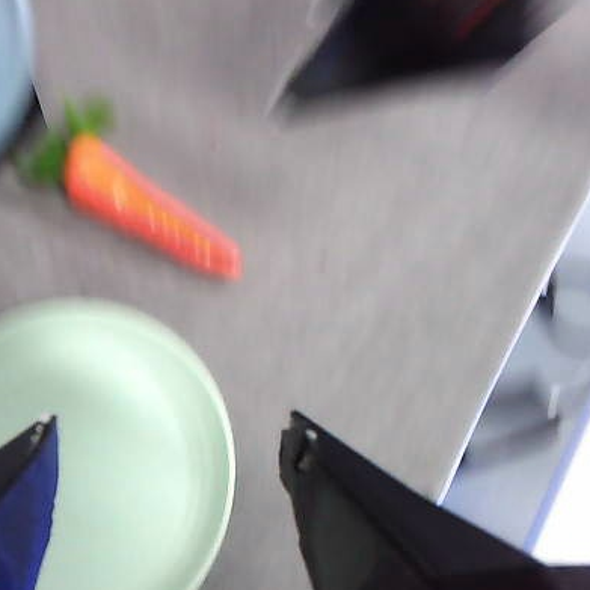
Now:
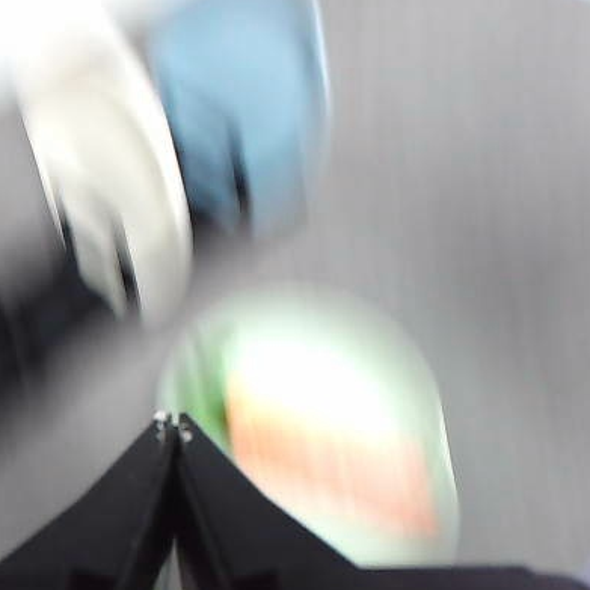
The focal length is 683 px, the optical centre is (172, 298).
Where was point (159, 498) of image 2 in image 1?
on the gripper
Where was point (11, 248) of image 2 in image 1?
out of view
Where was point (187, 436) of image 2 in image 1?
on the gripper
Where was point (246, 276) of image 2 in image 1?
out of view
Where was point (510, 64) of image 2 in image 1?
out of view
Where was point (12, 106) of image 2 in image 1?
out of view
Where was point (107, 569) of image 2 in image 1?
on the gripper
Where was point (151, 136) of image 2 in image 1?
out of view
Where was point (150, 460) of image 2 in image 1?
on the gripper
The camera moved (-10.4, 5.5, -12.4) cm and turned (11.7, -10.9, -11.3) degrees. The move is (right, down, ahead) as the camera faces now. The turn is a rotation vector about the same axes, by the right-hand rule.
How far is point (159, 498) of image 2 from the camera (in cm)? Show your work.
Match in image 1: it moves with the camera, so can't triangulate
Depth ≈ 10.4 cm
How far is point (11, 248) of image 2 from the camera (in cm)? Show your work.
Match in image 1: out of view, so can't triangulate
Depth ≈ 67.6 cm
